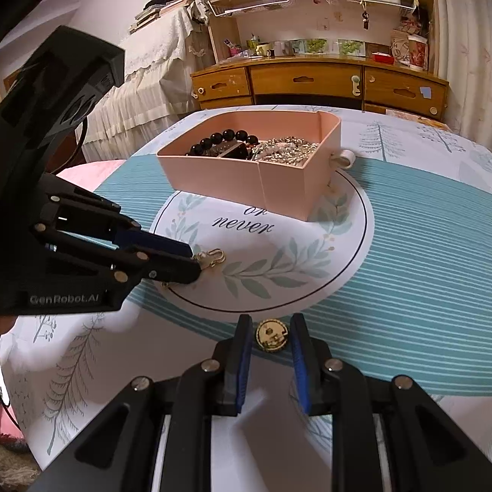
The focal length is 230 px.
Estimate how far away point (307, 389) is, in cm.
7.1
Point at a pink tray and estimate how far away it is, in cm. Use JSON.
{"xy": [279, 188], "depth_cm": 16.8}
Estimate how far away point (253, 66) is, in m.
0.755
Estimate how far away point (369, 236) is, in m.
0.164
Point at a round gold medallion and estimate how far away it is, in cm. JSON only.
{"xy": [272, 332], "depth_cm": 12.5}
